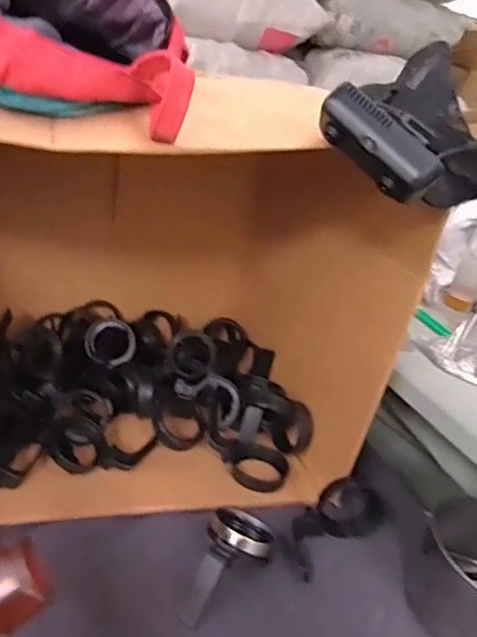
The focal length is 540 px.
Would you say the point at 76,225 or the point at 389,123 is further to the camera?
the point at 76,225

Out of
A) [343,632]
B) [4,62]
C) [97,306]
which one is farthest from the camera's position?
[97,306]

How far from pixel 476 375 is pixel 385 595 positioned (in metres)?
0.25

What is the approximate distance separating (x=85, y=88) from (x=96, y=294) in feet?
1.63

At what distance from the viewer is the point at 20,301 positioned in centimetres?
82.4

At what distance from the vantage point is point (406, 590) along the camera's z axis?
1.946 ft

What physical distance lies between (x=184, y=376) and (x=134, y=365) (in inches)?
2.91

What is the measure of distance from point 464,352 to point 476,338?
21 millimetres

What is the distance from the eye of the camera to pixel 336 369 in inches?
27.22

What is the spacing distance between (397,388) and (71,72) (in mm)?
452

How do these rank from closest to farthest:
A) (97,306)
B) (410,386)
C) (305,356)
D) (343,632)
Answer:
(343,632)
(410,386)
(305,356)
(97,306)

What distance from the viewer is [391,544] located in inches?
25.07

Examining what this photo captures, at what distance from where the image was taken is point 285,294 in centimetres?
80.2

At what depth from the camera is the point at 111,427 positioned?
0.72 meters

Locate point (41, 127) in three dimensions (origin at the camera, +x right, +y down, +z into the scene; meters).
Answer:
(-0.156, -0.152, 0.411)

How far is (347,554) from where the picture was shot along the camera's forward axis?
2.027 ft

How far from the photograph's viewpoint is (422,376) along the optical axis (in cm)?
62.7

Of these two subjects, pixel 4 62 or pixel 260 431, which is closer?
pixel 4 62

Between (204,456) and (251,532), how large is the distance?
0.13 metres

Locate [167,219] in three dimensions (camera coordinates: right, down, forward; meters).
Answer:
(-0.116, -0.159, 0.859)

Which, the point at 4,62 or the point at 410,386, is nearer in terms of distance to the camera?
the point at 4,62

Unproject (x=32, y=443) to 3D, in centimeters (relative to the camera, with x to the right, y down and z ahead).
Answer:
(-25.2, 15.2, 64.2)

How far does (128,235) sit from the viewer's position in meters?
0.85
